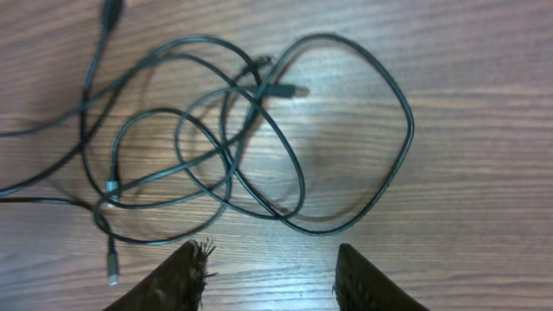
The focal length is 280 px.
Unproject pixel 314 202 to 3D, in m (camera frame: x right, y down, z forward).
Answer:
(0.038, 0.046, 0.266)

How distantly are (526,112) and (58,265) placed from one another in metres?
0.50

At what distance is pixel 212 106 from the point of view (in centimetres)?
26.5

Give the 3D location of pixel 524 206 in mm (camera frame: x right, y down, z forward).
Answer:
(214, 44, 237)

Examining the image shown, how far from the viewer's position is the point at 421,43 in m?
0.23

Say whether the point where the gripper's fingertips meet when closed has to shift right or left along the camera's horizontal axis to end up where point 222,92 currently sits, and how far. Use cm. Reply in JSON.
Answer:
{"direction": "left", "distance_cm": 4.7}

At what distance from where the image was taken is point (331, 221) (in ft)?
0.87

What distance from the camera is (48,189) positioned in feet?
1.02

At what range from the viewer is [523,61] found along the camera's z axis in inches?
8.63

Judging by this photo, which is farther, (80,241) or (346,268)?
(80,241)

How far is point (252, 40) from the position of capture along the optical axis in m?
0.25

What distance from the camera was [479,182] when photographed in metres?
0.24

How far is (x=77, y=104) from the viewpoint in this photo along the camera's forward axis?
0.943 feet

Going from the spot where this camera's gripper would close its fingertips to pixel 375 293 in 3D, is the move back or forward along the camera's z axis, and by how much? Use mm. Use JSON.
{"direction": "back", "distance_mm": 32}

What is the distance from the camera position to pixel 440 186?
24.5 centimetres

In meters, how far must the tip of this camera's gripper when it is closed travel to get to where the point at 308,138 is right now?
0.17

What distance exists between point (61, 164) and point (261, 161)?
8.74 inches

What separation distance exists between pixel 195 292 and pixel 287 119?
0.19 m

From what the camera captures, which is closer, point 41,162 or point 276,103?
point 276,103

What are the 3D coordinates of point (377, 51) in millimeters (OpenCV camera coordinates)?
(87, -86, 235)

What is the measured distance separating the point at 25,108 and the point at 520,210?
1.612 ft

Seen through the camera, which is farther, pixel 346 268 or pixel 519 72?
pixel 519 72

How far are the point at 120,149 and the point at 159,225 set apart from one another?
89 millimetres

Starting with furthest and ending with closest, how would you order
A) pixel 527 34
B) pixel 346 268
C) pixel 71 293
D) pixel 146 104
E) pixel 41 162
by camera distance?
pixel 71 293, pixel 41 162, pixel 146 104, pixel 527 34, pixel 346 268

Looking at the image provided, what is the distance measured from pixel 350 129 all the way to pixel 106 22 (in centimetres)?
25.2

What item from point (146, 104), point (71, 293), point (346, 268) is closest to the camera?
point (346, 268)

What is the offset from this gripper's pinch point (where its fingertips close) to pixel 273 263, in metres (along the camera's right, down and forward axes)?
(0.000, 0.076, 0.188)
